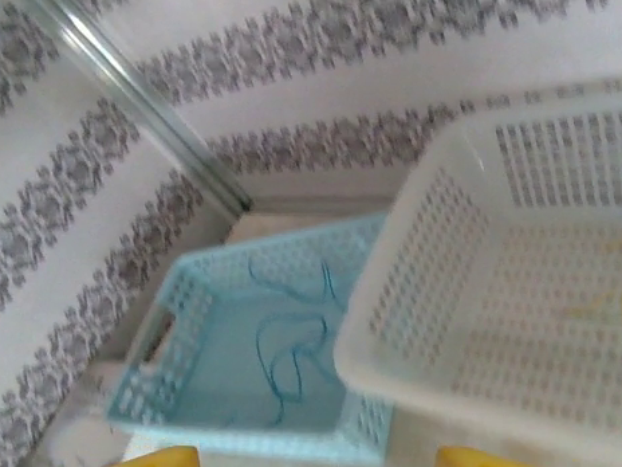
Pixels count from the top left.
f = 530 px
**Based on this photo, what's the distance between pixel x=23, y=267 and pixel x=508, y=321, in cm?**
Around 54.5 cm, point to point.

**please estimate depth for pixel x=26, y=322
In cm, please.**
Close to 63.0 cm.

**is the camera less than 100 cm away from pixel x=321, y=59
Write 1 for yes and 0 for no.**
1

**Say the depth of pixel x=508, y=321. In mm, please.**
About 425 mm from the camera.

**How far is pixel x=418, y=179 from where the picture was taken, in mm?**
Around 444 mm.

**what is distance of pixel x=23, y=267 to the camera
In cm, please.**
62.7 cm, roughly.

